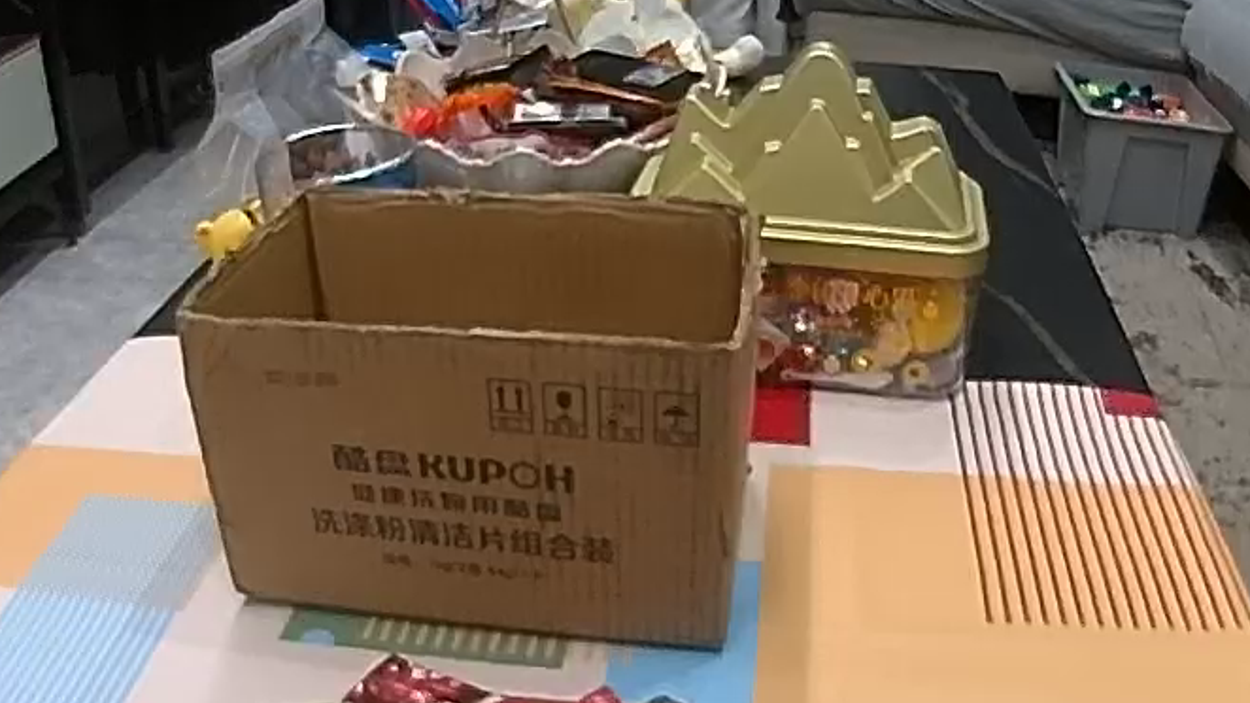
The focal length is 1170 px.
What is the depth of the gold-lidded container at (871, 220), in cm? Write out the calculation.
True span ≈ 21.0 cm
Edge pixels: (745, 93), (948, 391)
Apparent span = √((948 - 745)² + (391 - 93)²) = 361 px
Distance from the camera = focal length × true span / apparent span = 1170 × 21.0 / 361 = 68.1 cm
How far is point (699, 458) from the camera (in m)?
0.446
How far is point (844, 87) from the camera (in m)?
0.629
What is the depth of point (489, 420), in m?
0.448
